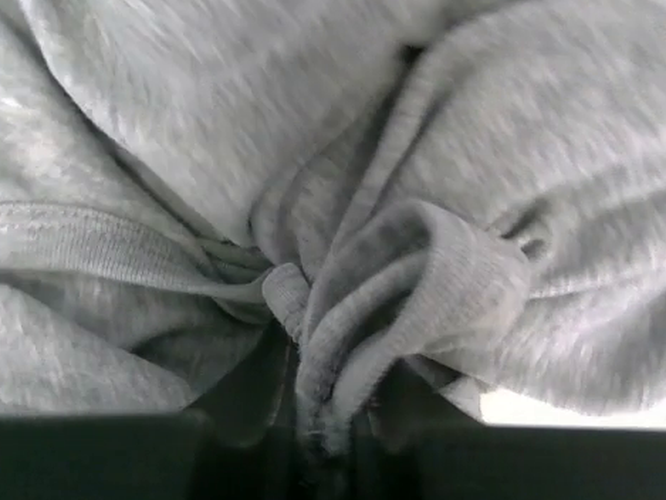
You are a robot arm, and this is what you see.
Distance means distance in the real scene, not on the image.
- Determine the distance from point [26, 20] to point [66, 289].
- 0.061 m.
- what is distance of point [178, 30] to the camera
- 0.108 m.
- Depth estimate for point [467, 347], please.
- 0.109 m.
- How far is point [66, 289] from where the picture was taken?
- 0.122 m.
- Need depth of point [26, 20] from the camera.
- 0.124 m.
